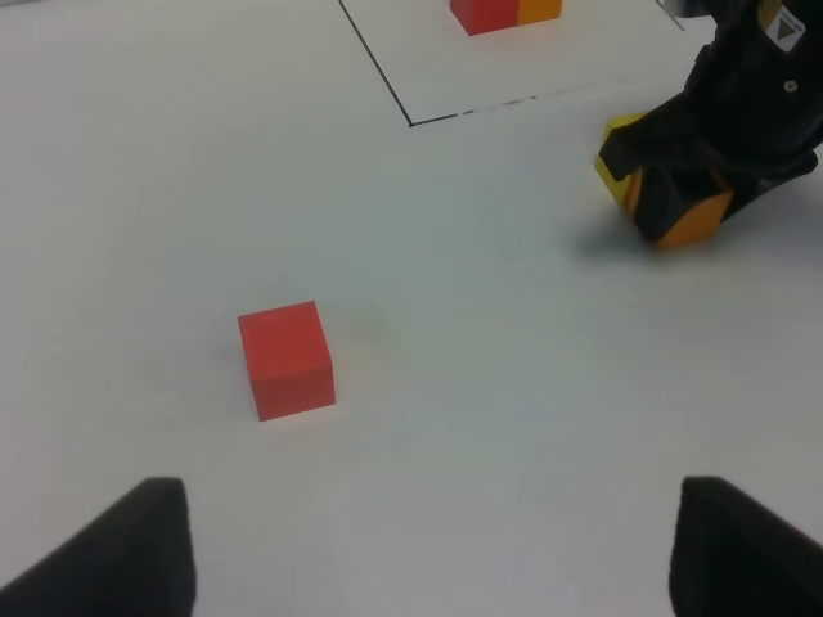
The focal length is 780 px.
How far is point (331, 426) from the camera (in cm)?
40.3
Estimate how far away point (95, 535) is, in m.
0.10
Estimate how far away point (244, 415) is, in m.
0.41
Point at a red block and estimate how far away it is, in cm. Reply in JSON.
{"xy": [284, 339], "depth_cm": 38.6}
